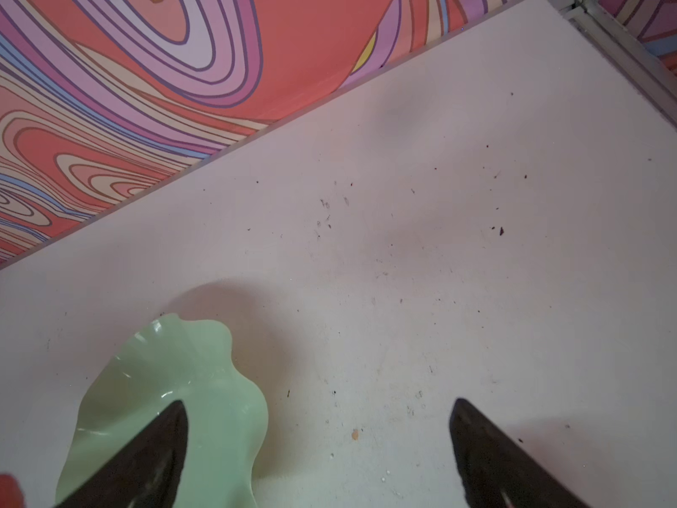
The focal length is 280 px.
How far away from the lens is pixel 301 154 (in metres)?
0.39

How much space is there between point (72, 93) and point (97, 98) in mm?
29

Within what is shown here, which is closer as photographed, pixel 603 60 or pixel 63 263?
pixel 603 60

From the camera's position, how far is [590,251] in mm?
243

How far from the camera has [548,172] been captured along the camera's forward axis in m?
0.28

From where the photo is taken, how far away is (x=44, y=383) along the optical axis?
0.40 metres

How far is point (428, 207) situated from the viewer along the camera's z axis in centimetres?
30.0

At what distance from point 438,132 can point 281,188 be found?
0.20 meters

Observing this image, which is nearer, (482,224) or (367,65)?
(482,224)

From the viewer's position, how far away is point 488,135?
1.007ft

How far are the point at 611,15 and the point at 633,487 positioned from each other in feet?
1.48

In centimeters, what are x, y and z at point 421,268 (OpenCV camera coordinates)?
(7.8, 1.3, 28.0)

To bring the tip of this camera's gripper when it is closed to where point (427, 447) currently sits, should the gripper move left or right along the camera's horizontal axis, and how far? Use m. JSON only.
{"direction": "right", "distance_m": 0.077}

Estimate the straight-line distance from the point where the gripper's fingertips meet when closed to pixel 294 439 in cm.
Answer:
20.2

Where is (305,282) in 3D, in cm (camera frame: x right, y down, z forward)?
(-3.8, 2.9, 31.4)

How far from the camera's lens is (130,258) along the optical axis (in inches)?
16.94

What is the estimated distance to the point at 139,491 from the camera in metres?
0.07

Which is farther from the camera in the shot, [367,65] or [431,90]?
[367,65]

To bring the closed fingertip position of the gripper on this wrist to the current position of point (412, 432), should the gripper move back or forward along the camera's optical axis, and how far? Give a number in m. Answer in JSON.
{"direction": "forward", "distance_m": 0.142}

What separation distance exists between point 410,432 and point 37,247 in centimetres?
81.3

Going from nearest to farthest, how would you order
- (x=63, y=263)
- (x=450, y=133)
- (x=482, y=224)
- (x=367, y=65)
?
(x=482, y=224) < (x=450, y=133) < (x=367, y=65) < (x=63, y=263)

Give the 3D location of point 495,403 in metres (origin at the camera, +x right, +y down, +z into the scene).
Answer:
(0.118, 0.106, 0.227)

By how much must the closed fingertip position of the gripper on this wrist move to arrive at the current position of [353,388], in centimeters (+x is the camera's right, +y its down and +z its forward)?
(2.1, 6.4, 16.7)

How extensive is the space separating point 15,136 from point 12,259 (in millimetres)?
379

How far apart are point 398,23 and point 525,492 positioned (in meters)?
0.45

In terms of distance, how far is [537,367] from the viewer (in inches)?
8.93

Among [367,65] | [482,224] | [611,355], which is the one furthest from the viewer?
[367,65]
